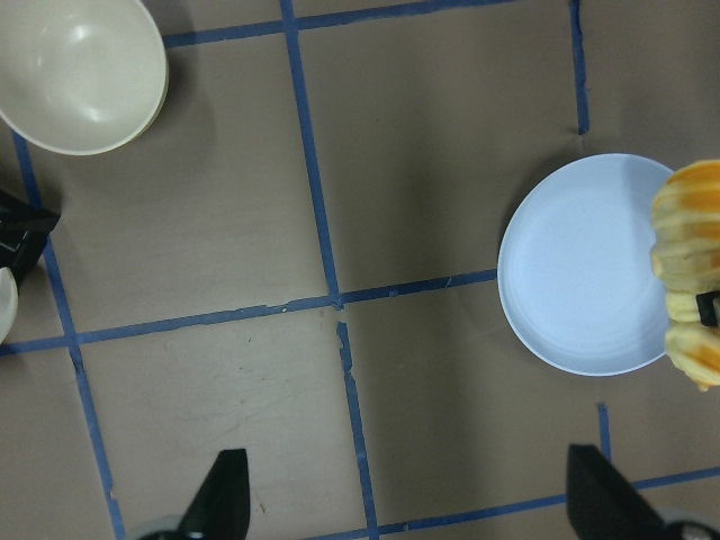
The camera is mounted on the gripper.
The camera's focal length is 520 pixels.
What depth does the camera see the surface at (452, 459) at? No need to be exact. -> Approx. 510mm
what is distance of the surface at (168, 393) to the camera
No need to be exact. -> Approx. 483mm
What's the distance from my viewpoint to the surface at (318, 155)? No need to be exact. -> Approx. 457mm
Which is further into the scene, the surface at (72, 462) or the surface at (44, 69)? -> The surface at (72, 462)
I need to know: is the surface at (12, 379) over 200mm from the camera? -> Yes
depth from camera for the surface at (110, 288)
No need to be exact. -> Approx. 465mm
